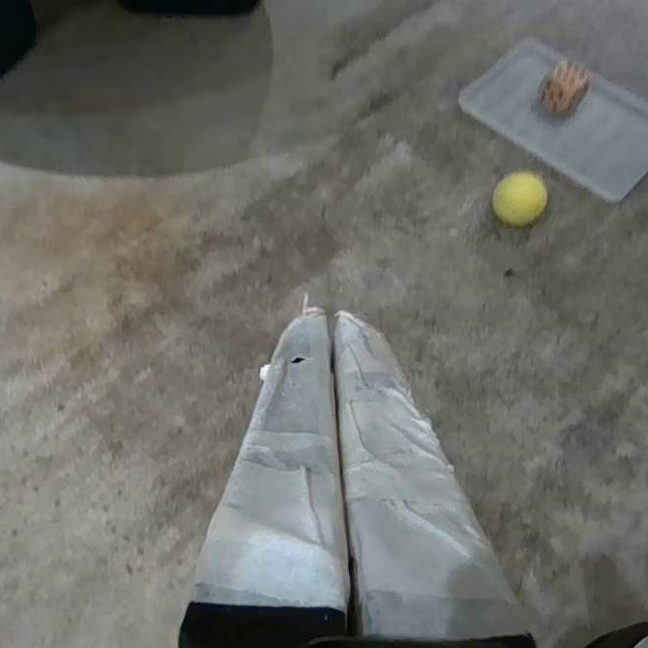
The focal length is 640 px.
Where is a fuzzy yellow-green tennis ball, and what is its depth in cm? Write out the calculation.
Position in the image: (519, 196)
Edges: (499, 218), (539, 178)
Apparent span = √((539 − 499)² + (218 − 178)²) = 57 px
Real span ≈ 6.8 cm
Distance = focal length × real span / apparent span = 640 × 6.8 / 57 = 76.4 cm
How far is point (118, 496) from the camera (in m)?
0.70
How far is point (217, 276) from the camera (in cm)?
81.9
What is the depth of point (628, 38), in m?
0.98
